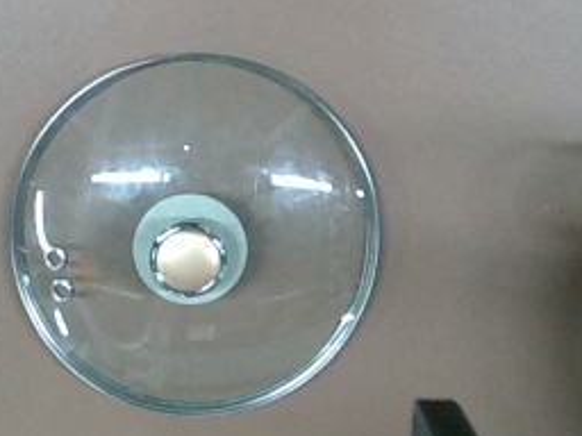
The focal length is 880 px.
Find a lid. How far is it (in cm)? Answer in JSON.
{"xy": [194, 219], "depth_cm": 54.6}
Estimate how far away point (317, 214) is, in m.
0.58
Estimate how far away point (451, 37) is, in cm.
57.3
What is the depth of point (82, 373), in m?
0.59
